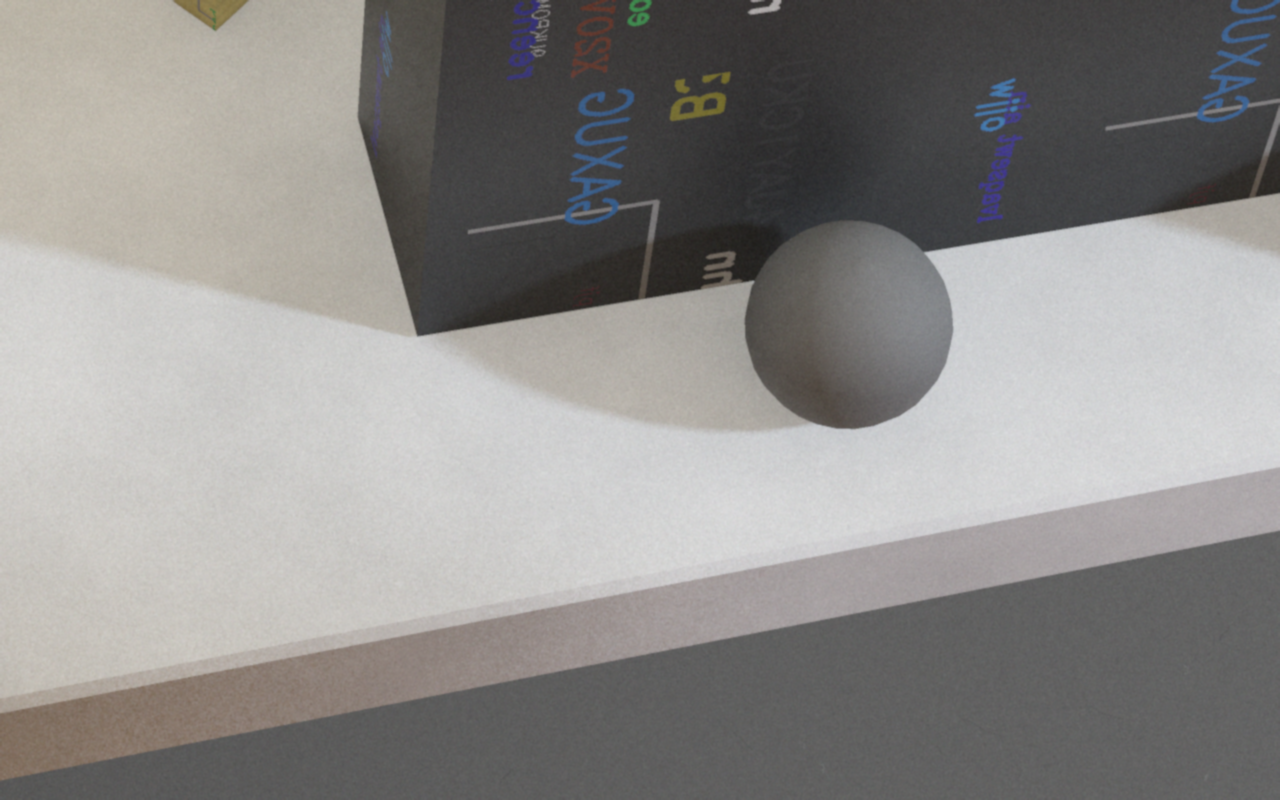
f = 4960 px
Q1. what is distance of the ball located at (x=848, y=324) to the camera
A1. 0.927 meters

Q2. Is the surface at (x=707, y=738) at a shallower depth than the surface at (x=451, y=51)? (Y/N)
A2. N

Q3. the depth at the surface at (x=573, y=305)?
A3. 0.965 meters

Q4. What's the z-distance of the surface at (x=1110, y=604) from the camera?
A4. 1.914 meters

